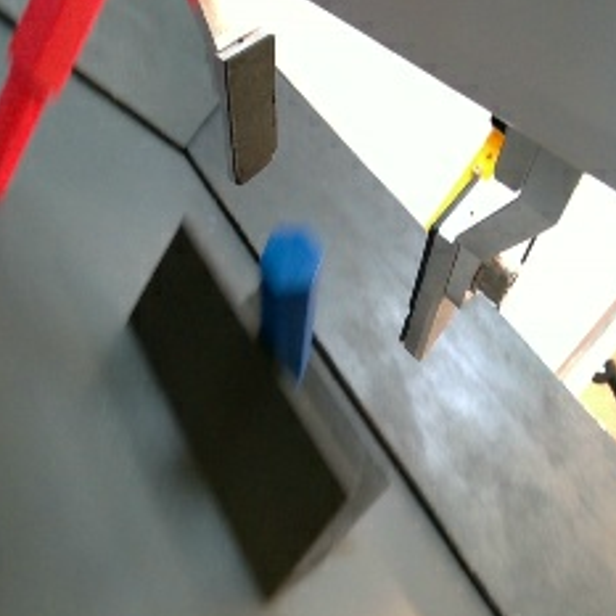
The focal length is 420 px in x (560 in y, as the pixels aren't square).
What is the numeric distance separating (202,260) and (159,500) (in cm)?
7.8

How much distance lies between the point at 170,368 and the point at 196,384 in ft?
0.06

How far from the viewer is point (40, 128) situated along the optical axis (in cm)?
26.7

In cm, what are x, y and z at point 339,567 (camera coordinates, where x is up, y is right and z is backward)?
(-9.7, 1.6, -20.4)

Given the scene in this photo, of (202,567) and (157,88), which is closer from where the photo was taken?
(202,567)

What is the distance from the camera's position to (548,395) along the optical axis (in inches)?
16.35

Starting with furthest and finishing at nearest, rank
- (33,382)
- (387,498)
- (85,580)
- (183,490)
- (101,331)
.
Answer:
(387,498) > (101,331) > (183,490) > (33,382) > (85,580)

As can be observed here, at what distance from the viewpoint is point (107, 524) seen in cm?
12.4

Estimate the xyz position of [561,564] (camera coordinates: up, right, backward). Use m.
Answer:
(-0.160, 0.210, -0.339)

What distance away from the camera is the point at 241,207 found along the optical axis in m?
0.49

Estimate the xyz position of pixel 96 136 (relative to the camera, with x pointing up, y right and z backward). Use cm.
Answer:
(10.5, -17.2, -33.4)

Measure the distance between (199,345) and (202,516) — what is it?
54 mm

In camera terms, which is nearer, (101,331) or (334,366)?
(101,331)

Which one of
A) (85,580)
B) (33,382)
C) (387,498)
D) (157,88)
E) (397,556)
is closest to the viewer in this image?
(85,580)

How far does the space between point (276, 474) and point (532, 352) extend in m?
0.38

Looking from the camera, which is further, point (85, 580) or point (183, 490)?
point (183, 490)

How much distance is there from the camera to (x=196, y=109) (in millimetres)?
527

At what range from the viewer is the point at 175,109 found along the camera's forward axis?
0.50 metres

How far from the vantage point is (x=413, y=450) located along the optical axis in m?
0.37

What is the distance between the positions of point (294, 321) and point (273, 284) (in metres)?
0.02

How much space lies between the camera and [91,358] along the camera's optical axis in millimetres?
166

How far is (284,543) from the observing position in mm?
151

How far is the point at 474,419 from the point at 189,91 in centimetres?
43.2
